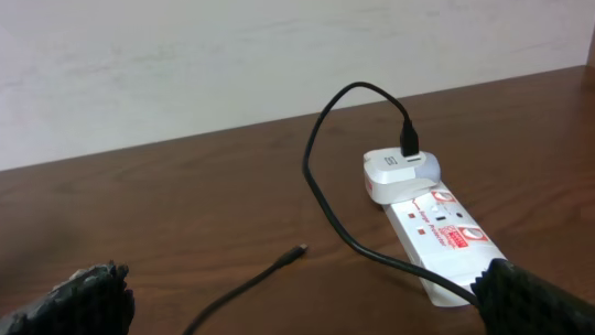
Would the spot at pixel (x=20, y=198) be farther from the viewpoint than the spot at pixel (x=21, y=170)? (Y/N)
N
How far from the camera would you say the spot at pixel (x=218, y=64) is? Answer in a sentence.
The spot at pixel (x=218, y=64) sits about 56 centimeters away.
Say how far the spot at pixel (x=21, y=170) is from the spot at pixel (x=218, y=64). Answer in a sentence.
It comes to 40 centimeters.
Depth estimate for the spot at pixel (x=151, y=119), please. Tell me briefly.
Approximately 59 centimeters.
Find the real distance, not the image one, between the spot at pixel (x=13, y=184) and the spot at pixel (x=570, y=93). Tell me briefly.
Somewhere around 88 centimeters.
